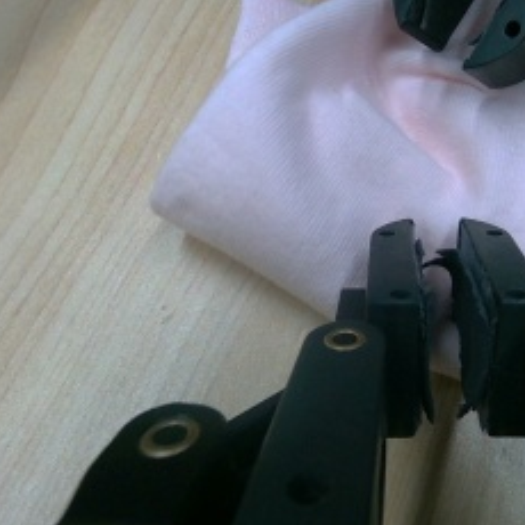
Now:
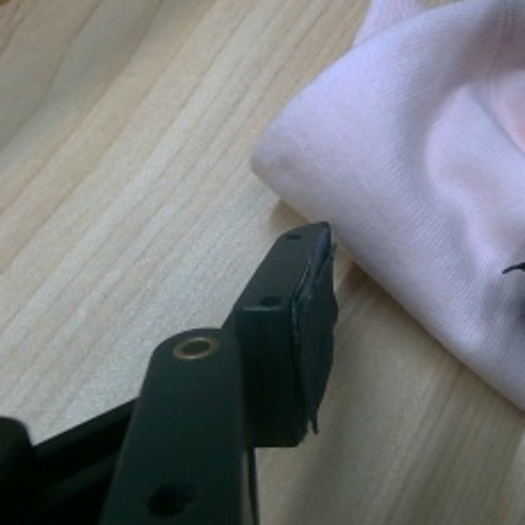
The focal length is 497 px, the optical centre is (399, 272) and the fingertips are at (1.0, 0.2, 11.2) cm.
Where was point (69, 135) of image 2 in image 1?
out of view
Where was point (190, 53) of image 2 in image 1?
[71, 69]
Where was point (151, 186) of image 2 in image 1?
[47, 204]
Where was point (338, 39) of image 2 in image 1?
[215, 37]
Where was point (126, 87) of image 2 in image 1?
[11, 112]
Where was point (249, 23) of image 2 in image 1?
[126, 31]
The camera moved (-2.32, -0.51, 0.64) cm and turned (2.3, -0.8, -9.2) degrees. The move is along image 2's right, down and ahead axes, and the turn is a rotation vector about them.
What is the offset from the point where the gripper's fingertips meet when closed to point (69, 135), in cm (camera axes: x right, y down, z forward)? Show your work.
In image 1: out of view, so can't triangulate
Depth ~ 12.2 cm
Right of the camera = (x - centre x) * depth / focal length = (69 - 399) * 12.2 / 497 = -8.1 cm
Down from the camera = (y - centre y) * depth / focal length = (135 - 272) * 12.2 / 497 = -3.4 cm
From the fingertips = (right, down, depth) - fingertips = (-8.1, -3.4, 12.2) - (1.0, 0.2, 11.2) = (-9.1, -3.6, 1.0) cm
Would closing now pinch that exact spot? no
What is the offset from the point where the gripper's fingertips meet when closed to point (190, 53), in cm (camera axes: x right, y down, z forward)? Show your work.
In image 1: (71, 69)
Lens distortion: small
Without the rotation = (71, 69) rotated by (-2.3, 0.8, 9.2) degrees = (120, 46)
Shift in x = 120 - 190 = -70 px
Pixels from centre = 120 - 399 = -279 px
Depth = (focal length * move right - pixels from centre * move ahead) / shift = (497 * (-2.32) - (-279) * 0.64) / (-70) = (-1153.04 - (-178.56)) / (-70) = -974.48 / (-70) = 13.9 cm
Right of the camera = (x - centre x) * depth / focal length = (190 - 399) * 13.9 / 497 = -5.8 cm
Down from the camera = (y - centre y) * depth / focal length = (53 - 272) * 13.9 / 497 = -6.1 cm
From the fingertips = (right, down, depth) - fingertips = (-5.8, -6.1, 13.9) - (1.0, 0.2, 11.2) = (-6.8, -6.3, 2.7) cm
Would closing now pinch that exact spot? no
